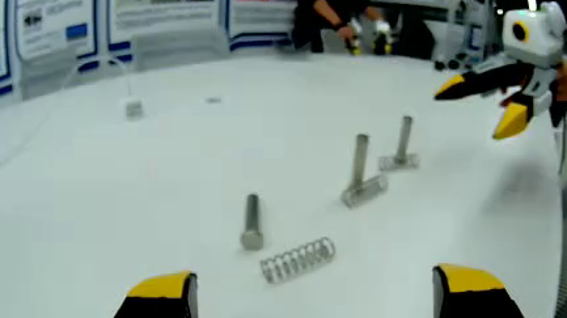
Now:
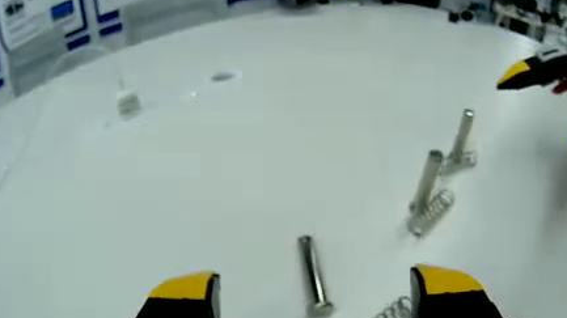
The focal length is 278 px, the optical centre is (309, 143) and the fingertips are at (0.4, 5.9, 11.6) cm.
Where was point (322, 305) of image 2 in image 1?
[252, 233]
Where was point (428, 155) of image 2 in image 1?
[356, 138]
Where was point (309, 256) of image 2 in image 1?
[253, 206]
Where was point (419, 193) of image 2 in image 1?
[353, 171]
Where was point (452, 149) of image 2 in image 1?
[395, 151]
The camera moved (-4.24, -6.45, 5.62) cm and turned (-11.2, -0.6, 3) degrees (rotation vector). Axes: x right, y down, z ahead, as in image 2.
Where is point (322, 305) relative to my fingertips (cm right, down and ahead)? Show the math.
Match in image 1: (252, 233)
Lens distortion: too large to triangulate
Estimated depth ~ 14.2 cm
Right of the camera ~ 0.8 cm
Down from the camera ~ 9.4 cm
Offset = (right, down, depth) - fingertips = (0.8, 9.4, 14.2) - (0.4, 5.9, 11.6) = (0.4, 3.5, 2.6) cm
Between the fingers? no
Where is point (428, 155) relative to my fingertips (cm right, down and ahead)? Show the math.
Match in image 1: (356, 138)
Lens distortion: small
Corrected for the turn = (356, 138) rotated by (11.2, 0.6, -3) degrees = (358, 80)
Disparity in y = 80 - 155 = -75 px
Pixels from centre = 80 - 143 = -63 px
Depth = (focal length * move down - pixels from centre * move ahead) / disparity = (278 * (-6.45) - (-63) * 5.62) / (-75) = (-1793.1 - (-354.06)) / (-75) = -1439.04 / (-75) = 19.2 cm
Right of the camera ~ 8.8 cm
Down from the camera ~ 0.9 cm
Offset = (right, down, depth) - fingertips = (8.8, 0.9, 19.2) - (0.4, 5.9, 11.6) = (8.4, -5.0, 7.6) cm
Between the fingers? no
